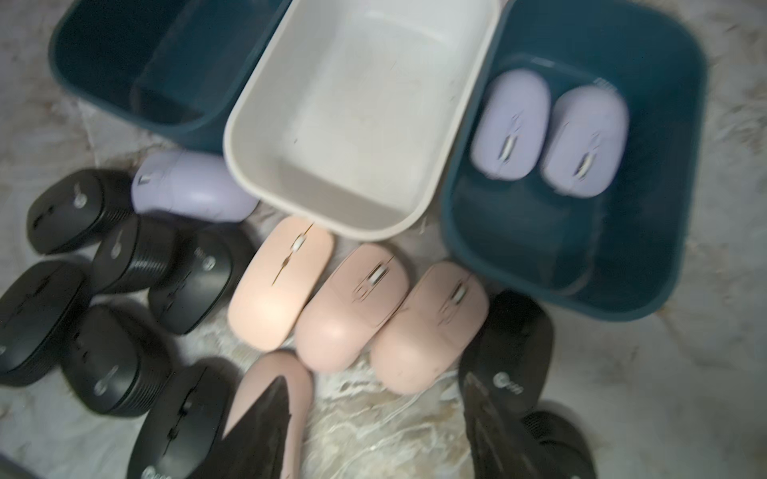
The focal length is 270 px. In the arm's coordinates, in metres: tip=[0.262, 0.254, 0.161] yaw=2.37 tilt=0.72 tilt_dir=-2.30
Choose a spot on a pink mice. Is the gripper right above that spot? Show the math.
Pink mice: pixel (352, 307)
Where the gripper would land: (383, 349)
Error right in the picture ≈ -0.024 m
Error up in the picture ≈ 0.029 m
Picture right, in the arm's axes = (cos(yaw), sin(yaw)) = (cos(2.37), sin(2.37)) = (-0.717, 0.697)
Picture up, in the arm's axes = (-sin(yaw), cos(yaw)) = (-0.697, -0.717)
Move = error right × picture right + error up × picture up = -0.024 × (-0.717, 0.697) + 0.029 × (-0.697, -0.717) = (-0.003, -0.038) m
New position = tip + move = (0.262, 0.254) + (-0.003, -0.038) = (0.259, 0.216) m
Distance to move = √((-0.003)² + (-0.038)²) = 0.038 m
Lined up (within 0.02 m)? 0.038 ≥ 0.02, so no
